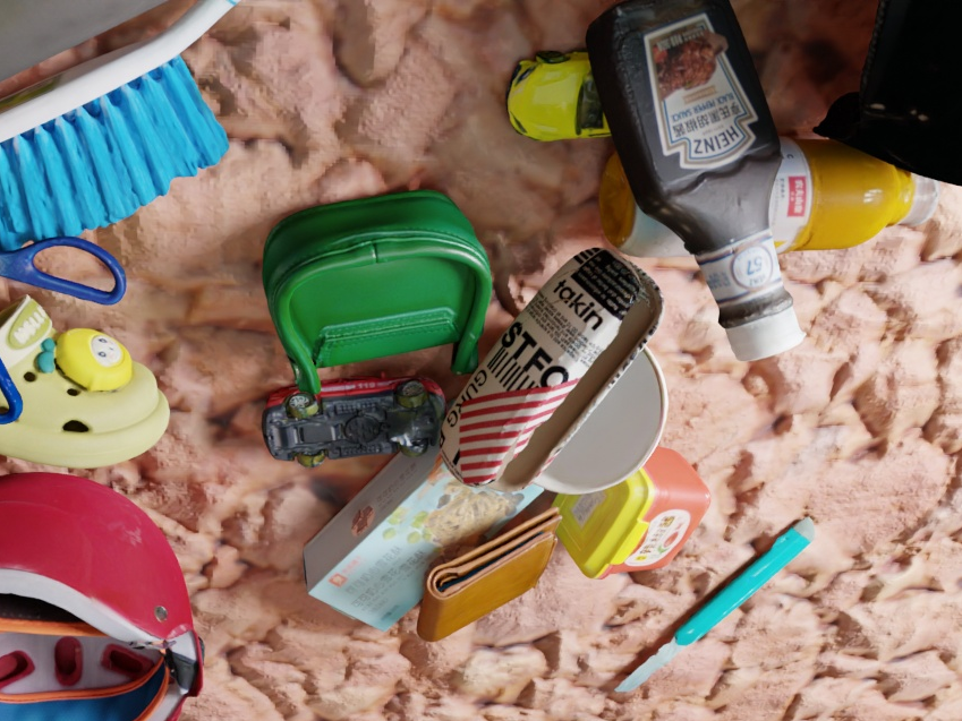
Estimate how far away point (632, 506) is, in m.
0.693
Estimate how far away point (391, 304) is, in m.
0.586
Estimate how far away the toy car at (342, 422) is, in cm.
67.9
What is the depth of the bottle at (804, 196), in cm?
60.5
